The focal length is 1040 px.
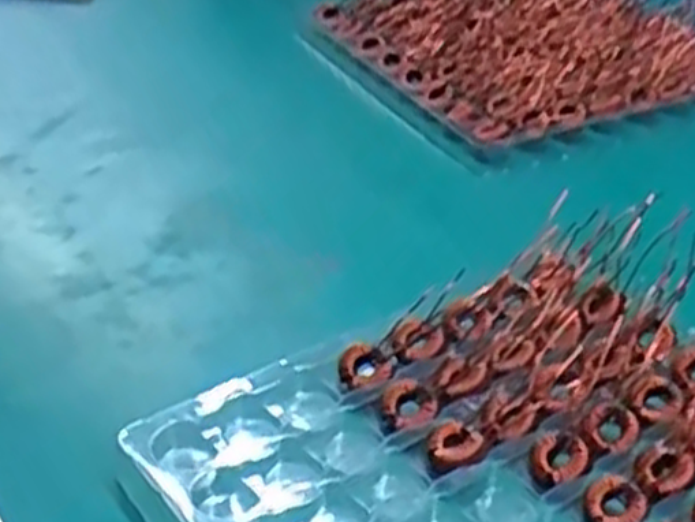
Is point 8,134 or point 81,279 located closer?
point 81,279

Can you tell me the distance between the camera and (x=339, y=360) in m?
0.520

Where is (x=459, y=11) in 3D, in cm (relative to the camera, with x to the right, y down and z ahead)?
(9.8, -21.7, 92.4)

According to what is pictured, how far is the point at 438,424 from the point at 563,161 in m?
0.316

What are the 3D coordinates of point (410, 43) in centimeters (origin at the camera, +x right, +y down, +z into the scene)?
(5.2, -17.9, 87.2)

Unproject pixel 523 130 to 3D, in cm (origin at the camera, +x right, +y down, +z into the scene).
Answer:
(12.7, -9.3, 75.0)

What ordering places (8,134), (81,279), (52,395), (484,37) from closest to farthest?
(52,395) < (81,279) < (8,134) < (484,37)

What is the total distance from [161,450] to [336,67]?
1.572 feet

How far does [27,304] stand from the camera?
22.62 inches

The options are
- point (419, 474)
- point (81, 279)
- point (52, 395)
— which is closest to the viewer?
point (419, 474)

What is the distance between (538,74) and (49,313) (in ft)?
1.372

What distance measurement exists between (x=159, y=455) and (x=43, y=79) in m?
0.432

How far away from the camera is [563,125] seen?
0.758 m

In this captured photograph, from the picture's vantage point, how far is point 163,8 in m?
1.034

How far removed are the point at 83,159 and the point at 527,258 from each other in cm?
31.2

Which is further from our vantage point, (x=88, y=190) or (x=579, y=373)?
(x=88, y=190)

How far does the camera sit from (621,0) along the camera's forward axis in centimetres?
94.3

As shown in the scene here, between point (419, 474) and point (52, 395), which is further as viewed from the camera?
point (52, 395)

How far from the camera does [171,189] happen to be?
67.1cm

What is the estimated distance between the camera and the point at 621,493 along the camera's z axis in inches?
17.77

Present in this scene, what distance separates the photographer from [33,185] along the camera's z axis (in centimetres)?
69.6

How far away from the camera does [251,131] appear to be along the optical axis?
29.79 inches

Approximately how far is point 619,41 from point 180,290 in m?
0.456
